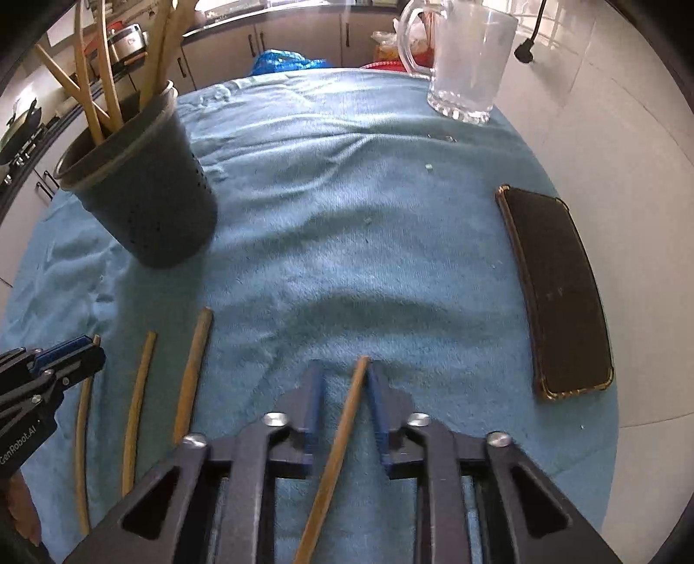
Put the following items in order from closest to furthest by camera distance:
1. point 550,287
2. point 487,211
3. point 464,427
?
point 464,427 < point 550,287 < point 487,211

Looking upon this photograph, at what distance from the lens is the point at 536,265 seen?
0.144 meters

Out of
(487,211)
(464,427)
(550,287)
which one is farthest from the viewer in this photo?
(487,211)

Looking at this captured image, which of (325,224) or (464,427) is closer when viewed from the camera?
(464,427)

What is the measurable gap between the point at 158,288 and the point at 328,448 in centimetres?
14.4

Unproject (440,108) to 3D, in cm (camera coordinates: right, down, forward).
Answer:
(11.2, -21.9, 23.1)

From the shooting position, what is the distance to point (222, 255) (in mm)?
156

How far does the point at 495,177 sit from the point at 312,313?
193mm

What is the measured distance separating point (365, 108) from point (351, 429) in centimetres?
28.6

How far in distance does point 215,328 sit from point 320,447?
8.6cm

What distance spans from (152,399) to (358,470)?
122mm

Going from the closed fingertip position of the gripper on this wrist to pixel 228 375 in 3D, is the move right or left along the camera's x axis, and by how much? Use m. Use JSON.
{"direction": "left", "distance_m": 0.061}

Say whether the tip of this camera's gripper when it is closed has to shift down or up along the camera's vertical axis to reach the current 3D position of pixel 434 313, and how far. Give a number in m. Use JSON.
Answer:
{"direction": "up", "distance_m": 0.029}

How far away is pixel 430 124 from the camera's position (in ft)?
0.702

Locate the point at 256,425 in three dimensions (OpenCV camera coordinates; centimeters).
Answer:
(-2.7, 4.0, 7.5)

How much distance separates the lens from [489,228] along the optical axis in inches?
6.47

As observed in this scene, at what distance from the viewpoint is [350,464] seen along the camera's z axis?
111mm

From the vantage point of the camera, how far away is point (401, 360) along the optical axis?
13.1 centimetres

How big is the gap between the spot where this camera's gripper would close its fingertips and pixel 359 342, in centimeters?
1.8

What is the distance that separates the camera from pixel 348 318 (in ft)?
0.458

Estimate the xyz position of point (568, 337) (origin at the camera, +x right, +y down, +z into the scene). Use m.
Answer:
(0.145, 0.024, 0.124)

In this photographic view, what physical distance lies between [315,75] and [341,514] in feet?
1.484

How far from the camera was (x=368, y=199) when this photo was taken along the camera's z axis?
17.1cm

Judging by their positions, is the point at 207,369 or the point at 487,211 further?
the point at 487,211

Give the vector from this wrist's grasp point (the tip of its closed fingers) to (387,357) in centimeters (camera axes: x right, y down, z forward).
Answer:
(2.2, -0.7, 0.3)

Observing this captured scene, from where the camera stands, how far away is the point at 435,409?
0.121 m
